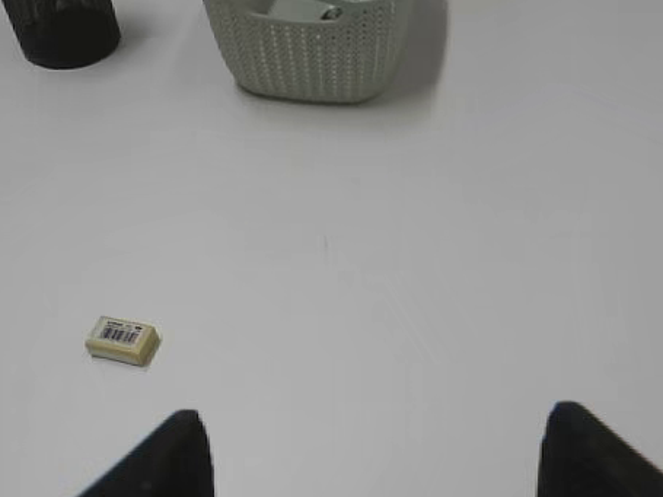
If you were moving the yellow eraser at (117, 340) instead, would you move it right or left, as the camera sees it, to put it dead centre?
right

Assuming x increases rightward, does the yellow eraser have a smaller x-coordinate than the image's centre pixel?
yes

